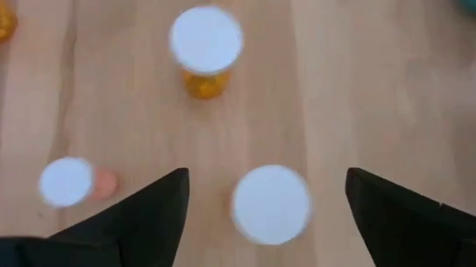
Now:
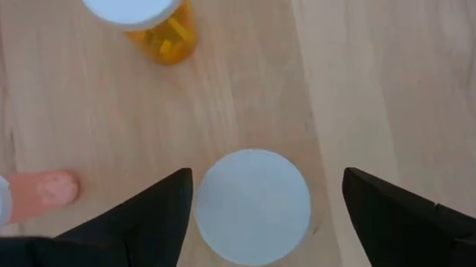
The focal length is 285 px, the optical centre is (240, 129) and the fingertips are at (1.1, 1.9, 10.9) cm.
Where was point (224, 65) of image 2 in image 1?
[244, 105]
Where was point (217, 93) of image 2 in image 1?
[237, 125]
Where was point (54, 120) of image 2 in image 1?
[106, 128]
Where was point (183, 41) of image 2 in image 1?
[216, 84]
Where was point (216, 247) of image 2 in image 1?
[251, 230]
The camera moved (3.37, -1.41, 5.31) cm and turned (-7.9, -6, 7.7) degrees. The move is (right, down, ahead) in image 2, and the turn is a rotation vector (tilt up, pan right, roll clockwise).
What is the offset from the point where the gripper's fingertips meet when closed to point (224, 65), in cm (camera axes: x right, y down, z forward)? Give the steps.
Match in image 1: (244, 105)
Lens distortion: small
With the camera's turn undone = (244, 105) rotated by (7.9, 6, -7.7) degrees = (268, 62)
Shift in x = 268 − 224 = 44 px
Pixels from centre = 268 − 240 = 28 px
Depth = (focal length × move right − pixels from centre × move ahead) ÷ shift = (285 × 3.37 − 28 × 5.31) ÷ 44 = (960.45 − 148.68) ÷ 44 = 811.77 ÷ 44 = 18.4 cm
Right of the camera = (x − centre x) × depth ÷ focal length = (224 − 240) × 18.4 ÷ 285 = -1.0 cm
Down from the camera = (y − centre y) × depth ÷ focal length = (65 − 129) × 18.4 ÷ 285 = -4.1 cm
From the fingertips = (right, down, depth) − fingertips = (-1.0, -4.1, 18.4) − (1.1, 1.9, 10.9) = (-2.1, -6.0, 7.5) cm
Would the fingertips close on that exact spot? no
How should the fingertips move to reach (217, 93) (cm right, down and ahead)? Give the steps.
Match in image 1: (237, 125)
Lens distortion: small
With the camera's turn undone = (237, 125) rotated by (7.9, 6, -7.7) degrees = (264, 84)
Shift in x = 264 − 217 = 47 px
Pixels from centre = 264 − 240 = 24 px
Depth = (focal length × move right − pixels from centre × move ahead) ÷ shift = (285 × 3.37 − 24 × 5.31) ÷ 47 = (960.45 − 127.44) ÷ 47 = 833.01 ÷ 47 = 17.7 cm
Right of the camera = (x − centre x) × depth ÷ focal length = (217 − 240) × 17.7 ÷ 285 = -1.4 cm
Down from the camera = (y − centre y) × depth ÷ focal length = (93 − 129) × 17.7 ÷ 285 = -2.2 cm
From the fingertips = (right, down, depth) − fingertips = (-1.4, -2.2, 17.7) − (1.1, 1.9, 10.9) = (-2.5, -4.1, 6.8) cm
Would the fingertips close on that exact spot? no
